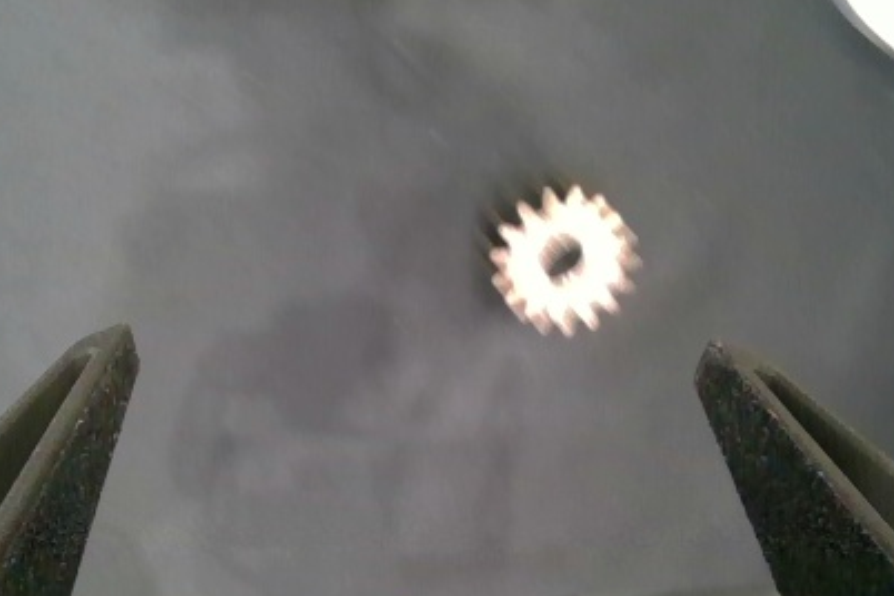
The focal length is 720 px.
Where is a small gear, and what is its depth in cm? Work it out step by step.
Location: (563, 256)
Edges: (510, 303), (619, 215)
Size in pixels = sqrt((619 - 510)**2 + (303 - 215)**2) = 140 px
Physical size ~ 4.1 cm
Depth = focal length * physical size / size in pixels = 720 * 4.1 / 140 = 21.1 cm
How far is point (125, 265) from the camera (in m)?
0.23
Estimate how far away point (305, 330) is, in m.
0.25
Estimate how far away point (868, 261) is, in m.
0.25
